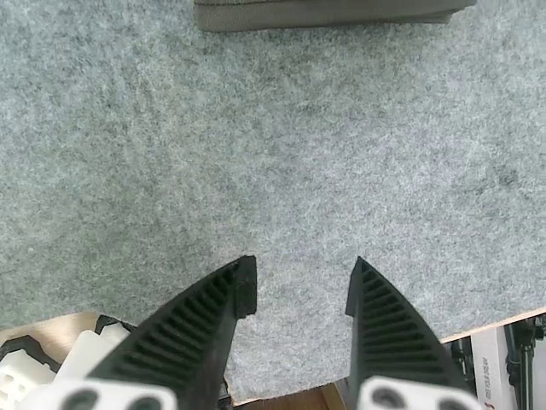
- If I drew a straight line from point column 94, row 178 to the dark green shirt at column 323, row 14, how long would it be (cm)? A rough figure will do.
- approx. 14 cm
- Figure out whether the dark green shirt at column 323, row 14 or point column 486, row 222 is nearer the camera.
- the dark green shirt at column 323, row 14
- camera to point column 355, row 65 distance pls
I need it in cm. A rough figure will do.
- approx. 21 cm
- What's the extra depth of point column 282, row 307 beyond point column 424, row 380 (cm)? A rough figure will do.
- approx. 16 cm
- how far away is point column 283, row 30 from the camera in this shot
I need it in cm. A rough figure will do.
- approx. 20 cm
- Give me the range from the camera to point column 94, row 178. I need it in cm. A rough figure will do.
- approx. 20 cm
- depth of point column 37, row 219
I need it in cm. A rough figure will do.
- approx. 20 cm
